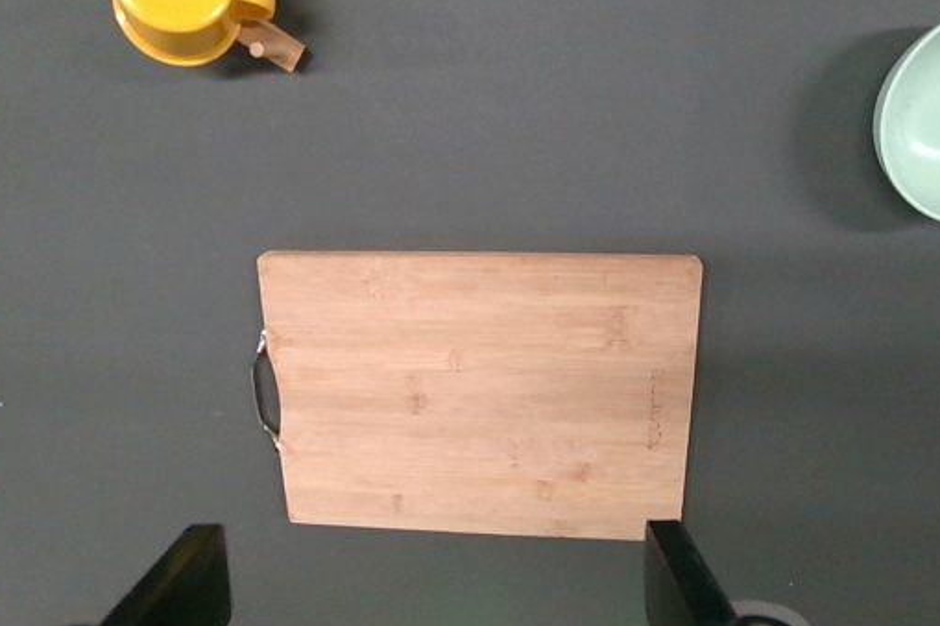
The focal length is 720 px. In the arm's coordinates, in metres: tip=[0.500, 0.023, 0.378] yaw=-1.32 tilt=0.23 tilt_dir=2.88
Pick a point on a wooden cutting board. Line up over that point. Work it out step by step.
Wooden cutting board: at (468, 392)
Spot straight below the gripper: (526, 236)
Offset right in the image ≈ -0.046 m
Offset up in the image ≈ -0.121 m
Image right, in the arm's axes = (cos(yaw), sin(yaw)) = (cos(-1.32), sin(-1.32)) = (0.248, -0.969)
Image up, in the arm's axes = (-sin(yaw), cos(yaw)) = (0.969, 0.248)
Move = offset right × image right + offset up × image up = -0.046 × (0.248, -0.969) + (-0.121) × (0.969, 0.248) = (-0.129, 0.015) m
Goal = tip + move = (0.500, 0.023) + (-0.129, 0.015) = (0.371, 0.038) m
Distance to move = √((-0.129)² + 0.015²) = 0.130 m
Lined up before moving (within 0.02 m)? 0.130 ≥ 0.02, so no
